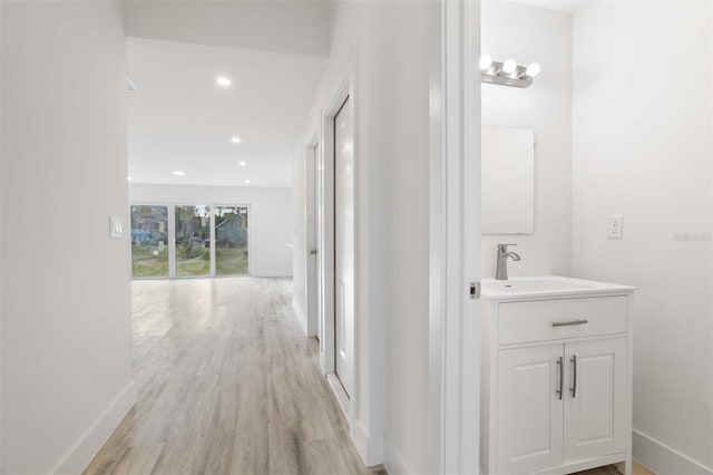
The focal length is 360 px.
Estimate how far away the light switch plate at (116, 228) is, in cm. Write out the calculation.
Opposite edges: (116, 216), (115, 238)
Real size ≈ 13.0 cm
Size in pixels = √((116 - 115)² + (238 - 216)²) = 22 px
Depth = focal length · real size / size in pixels = 360 · 13.0 / 22 = 212.7 cm
